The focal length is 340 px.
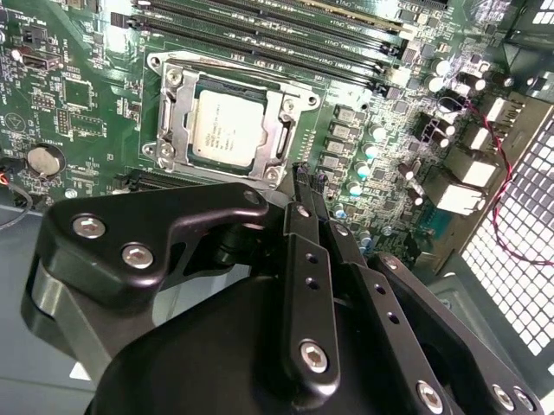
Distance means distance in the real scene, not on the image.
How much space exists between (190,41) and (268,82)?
49mm

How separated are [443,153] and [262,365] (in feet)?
0.67

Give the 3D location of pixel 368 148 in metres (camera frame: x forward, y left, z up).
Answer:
(0.214, -0.058, 0.035)

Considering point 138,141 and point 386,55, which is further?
point 138,141

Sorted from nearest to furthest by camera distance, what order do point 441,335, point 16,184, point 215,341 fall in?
point 215,341 < point 441,335 < point 16,184

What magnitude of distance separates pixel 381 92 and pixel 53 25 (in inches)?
7.31

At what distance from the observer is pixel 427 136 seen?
8.26 inches

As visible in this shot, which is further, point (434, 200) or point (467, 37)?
point (434, 200)

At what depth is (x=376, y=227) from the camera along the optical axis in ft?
0.83

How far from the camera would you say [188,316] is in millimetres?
70

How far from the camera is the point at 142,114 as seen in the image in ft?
0.70

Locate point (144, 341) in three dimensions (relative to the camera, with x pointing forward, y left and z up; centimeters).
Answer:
(6.1, 2.3, -2.5)

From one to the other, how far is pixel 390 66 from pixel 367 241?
0.12m

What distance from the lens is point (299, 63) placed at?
19.5 cm

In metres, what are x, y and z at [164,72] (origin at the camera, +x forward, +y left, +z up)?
(0.195, 0.064, 0.076)

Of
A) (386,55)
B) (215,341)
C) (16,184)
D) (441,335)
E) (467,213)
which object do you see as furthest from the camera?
(16,184)

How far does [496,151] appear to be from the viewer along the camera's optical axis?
0.671 feet

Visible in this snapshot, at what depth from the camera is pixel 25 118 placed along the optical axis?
213 millimetres

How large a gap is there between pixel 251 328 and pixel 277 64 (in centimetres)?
16.3

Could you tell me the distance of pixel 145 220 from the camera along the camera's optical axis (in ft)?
0.27

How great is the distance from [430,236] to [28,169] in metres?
0.29

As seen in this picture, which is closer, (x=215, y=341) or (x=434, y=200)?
(x=215, y=341)

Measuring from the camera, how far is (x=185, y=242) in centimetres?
9.4
